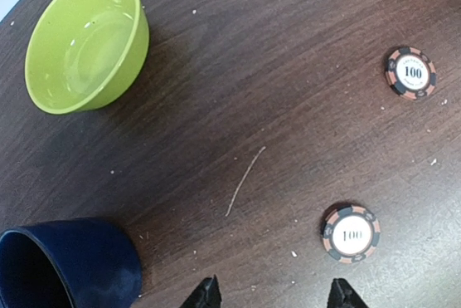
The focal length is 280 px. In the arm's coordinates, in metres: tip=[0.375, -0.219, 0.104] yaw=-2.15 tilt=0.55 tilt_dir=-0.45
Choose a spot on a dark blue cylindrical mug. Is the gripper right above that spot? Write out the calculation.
Dark blue cylindrical mug: at (70, 274)
Spot straight below the gripper: (284, 240)
Error right in the picture ≈ -0.109 m
Error up in the picture ≈ -0.013 m
Picture right, in the arm's axes = (cos(yaw), sin(yaw)) = (cos(-2.15), sin(-2.15)) = (-0.547, -0.837)
Picture up, in the arm's axes = (-sin(yaw), cos(yaw)) = (0.837, -0.547)
Move = error right · picture right + error up · picture up = -0.109 · (-0.547, -0.837) + (-0.013) · (0.837, -0.547) = (0.049, 0.098) m
Target = tip + move = (0.375, -0.219) + (0.049, 0.098) = (0.424, -0.121) m
Distance to move = √(0.049² + 0.098²) = 0.110 m
Lined up (within 0.02 m)? 0.110 ≥ 0.02, so no
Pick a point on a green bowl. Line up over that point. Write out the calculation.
Green bowl: at (89, 41)
Spot straight below the gripper: (284, 240)
Error right in the picture ≈ -0.166 m
Error up in the picture ≈ 0.155 m
Picture right, in the arm's axes = (cos(yaw), sin(yaw)) = (cos(-2.15), sin(-2.15)) = (-0.547, -0.837)
Picture up, in the arm's axes = (-sin(yaw), cos(yaw)) = (0.837, -0.547)
Move = error right · picture right + error up · picture up = -0.166 · (-0.547, -0.837) + 0.155 · (0.837, -0.547) = (0.221, 0.054) m
Target = tip + move = (0.375, -0.219) + (0.221, 0.054) = (0.596, -0.165) m
Distance to move = √(0.221² + 0.054²) = 0.228 m
Already lined up (within 0.02 m)? 0.228 ≥ 0.02, so no
